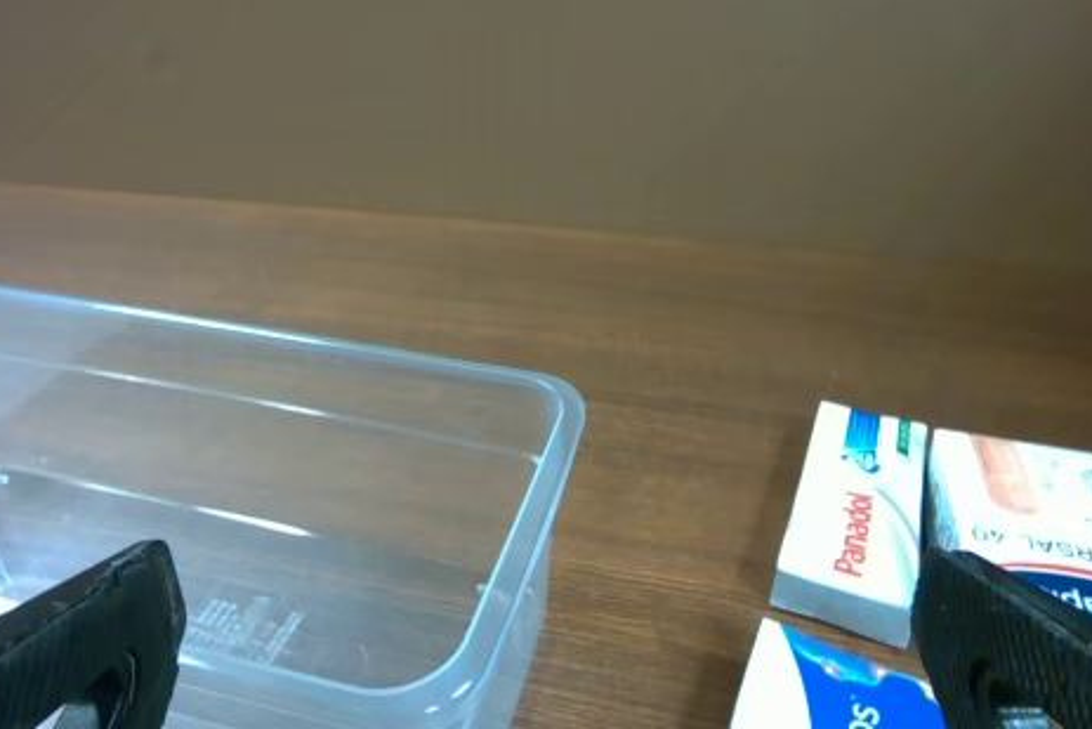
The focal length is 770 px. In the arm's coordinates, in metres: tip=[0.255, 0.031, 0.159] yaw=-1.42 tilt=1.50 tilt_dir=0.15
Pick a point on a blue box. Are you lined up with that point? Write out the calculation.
Blue box: pixel (836, 690)
Spot straight below the gripper: below the image
Gap right in the image ≈ 0.087 m
Gap up in the image ≈ 0.086 m
Image right, in the arm's axes = (cos(yaw), sin(yaw)) = (cos(-1.42), sin(-1.42)) = (0.150, -0.989)
Image up, in the arm's axes = (-sin(yaw), cos(yaw)) = (0.989, 0.150)
Move = gap right × image right + gap up × image up = 0.087 × (0.150, -0.989) + 0.086 × (0.989, 0.150) = (0.098, -0.073) m
New position = tip + move = (0.255, 0.031) + (0.098, -0.073) = (0.353, -0.042) m
Distance to move = √(0.098² + (-0.073)²) = 0.122 m
Lined up (within 0.02 m)? 0.122 ≥ 0.02, so no
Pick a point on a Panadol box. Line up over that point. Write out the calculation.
Panadol box: pixel (852, 517)
Spot straight below the gripper: below the image
Gap right in the image ≈ 0.118 m
Gap up in the image ≈ 0.164 m
Image right, in the arm's axes = (cos(yaw), sin(yaw)) = (cos(-1.42), sin(-1.42)) = (0.150, -0.989)
Image up, in the arm's axes = (-sin(yaw), cos(yaw)) = (0.989, 0.150)
Move = gap right × image right + gap up × image up = 0.118 × (0.150, -0.989) + 0.164 × (0.989, 0.150) = (0.180, -0.092) m
New position = tip + move = (0.255, 0.031) + (0.180, -0.092) = (0.435, -0.061) m
Distance to move = √(0.180² + (-0.092)²) = 0.202 m
Lined up before the move (within 0.02 m)? 0.202 ≥ 0.02, so no
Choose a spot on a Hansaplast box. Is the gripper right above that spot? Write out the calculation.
Hansaplast box: pixel (1060, 541)
Spot straight below the gripper: below the image
Gap right in the image ≈ 0.187 m
Gap up in the image ≈ 0.141 m
Image right, in the arm's axes = (cos(yaw), sin(yaw)) = (cos(-1.42), sin(-1.42)) = (0.150, -0.989)
Image up, in the arm's axes = (-sin(yaw), cos(yaw)) = (0.989, 0.150)
Move = gap right × image right + gap up × image up = 0.187 × (0.150, -0.989) + 0.141 × (0.989, 0.150) = (0.167, -0.164) m
New position = tip + move = (0.255, 0.031) + (0.167, -0.164) = (0.422, -0.133) m
Distance to move = √(0.167² + (-0.164)²) = 0.234 m
Lined up (within 0.02 m)? 0.234 ≥ 0.02, so no
